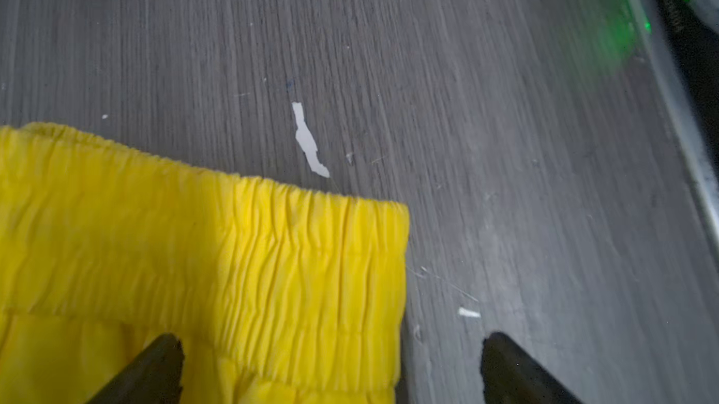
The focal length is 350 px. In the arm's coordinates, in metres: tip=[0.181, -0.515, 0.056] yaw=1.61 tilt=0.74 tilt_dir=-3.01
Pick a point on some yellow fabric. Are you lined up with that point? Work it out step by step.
Yellow fabric: pixel (89, 237)
Where the gripper would land if lowered vertically: (326, 348)
Error right in the picture ≈ -0.078 m
Error up in the picture ≈ 0.032 m
Picture right, in the arm's axes = (cos(yaw), sin(yaw)) = (cos(1.61), sin(1.61)) = (-0.039, 0.999)
Picture up, in the arm's axes = (-sin(yaw), cos(yaw)) = (-0.999, -0.039)
Move = error right × picture right + error up × picture up = -0.078 × (-0.039, 0.999) + 0.032 × (-0.999, -0.039) = (-0.029, -0.079) m
Target = tip + move = (0.181, -0.515) + (-0.029, -0.079) = (0.152, -0.594) m
Length of the move = √((-0.029)² + (-0.079)²) = 0.084 m
Lined up (within 0.02 m)? 0.084 ≥ 0.02, so no
